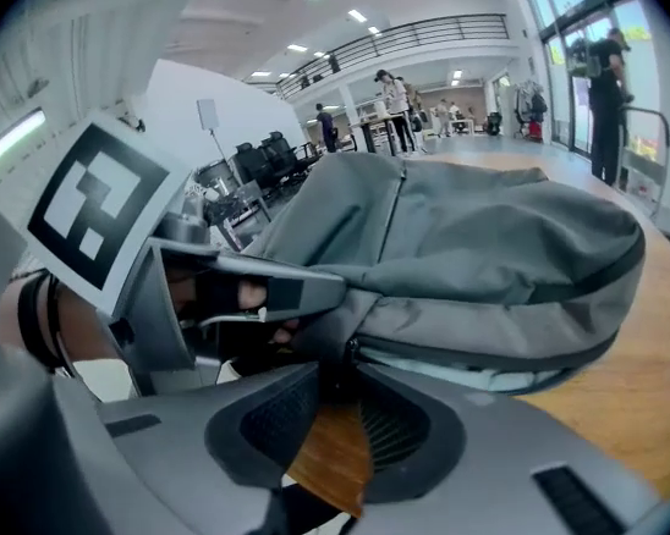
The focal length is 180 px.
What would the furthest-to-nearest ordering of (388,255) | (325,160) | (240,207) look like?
(240,207)
(325,160)
(388,255)

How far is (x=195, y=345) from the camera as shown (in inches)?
3.73

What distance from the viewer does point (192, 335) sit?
0.101 metres

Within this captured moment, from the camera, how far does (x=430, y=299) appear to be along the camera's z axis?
5.43 inches

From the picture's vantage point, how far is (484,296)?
118 millimetres

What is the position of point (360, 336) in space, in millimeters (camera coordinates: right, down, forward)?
(19, 52, 133)

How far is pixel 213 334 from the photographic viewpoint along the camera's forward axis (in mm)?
116

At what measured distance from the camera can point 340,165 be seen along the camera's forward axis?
27.0cm

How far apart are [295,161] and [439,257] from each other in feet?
12.268

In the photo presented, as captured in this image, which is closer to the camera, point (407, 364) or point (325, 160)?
point (407, 364)

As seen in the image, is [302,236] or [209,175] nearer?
[302,236]

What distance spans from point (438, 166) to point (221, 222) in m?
1.498

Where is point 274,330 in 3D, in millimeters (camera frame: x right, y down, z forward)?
(-52, 54, 149)

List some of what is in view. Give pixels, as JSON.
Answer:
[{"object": "bag", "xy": [490, 264]}]

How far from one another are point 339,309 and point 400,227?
0.128 meters

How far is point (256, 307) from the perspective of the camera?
0.099 meters

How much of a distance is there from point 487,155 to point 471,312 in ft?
2.894

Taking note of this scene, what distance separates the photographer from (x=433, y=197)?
0.236 m
